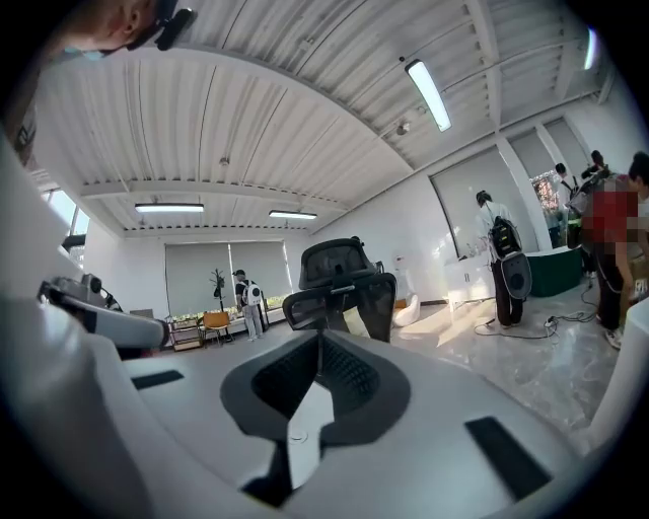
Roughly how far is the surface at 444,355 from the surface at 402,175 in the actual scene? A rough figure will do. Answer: Roughly 11 feet.
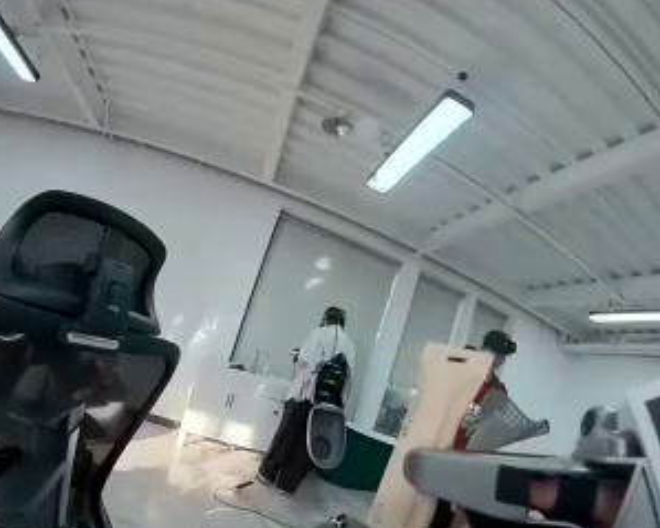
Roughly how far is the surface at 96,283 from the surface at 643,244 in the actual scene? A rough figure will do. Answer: Roughly 12 feet.
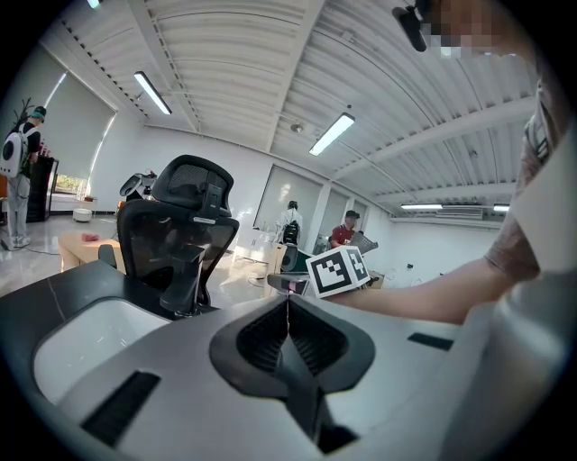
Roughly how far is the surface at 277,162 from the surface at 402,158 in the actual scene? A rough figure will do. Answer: Roughly 9 feet.
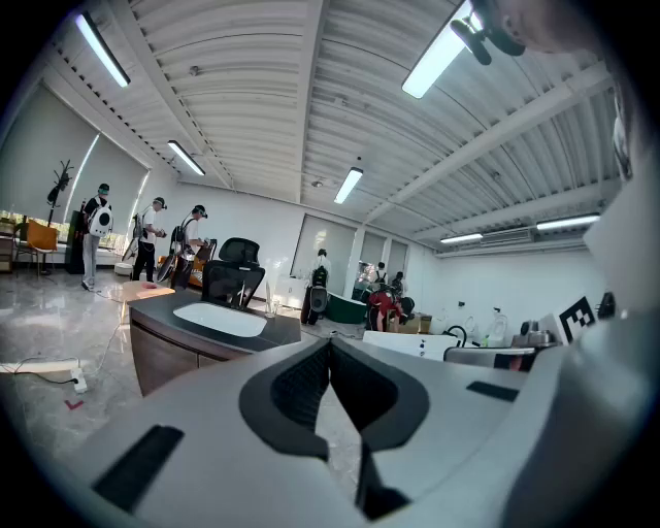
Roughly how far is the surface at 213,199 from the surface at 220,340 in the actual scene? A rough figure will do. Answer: Roughly 15 feet.
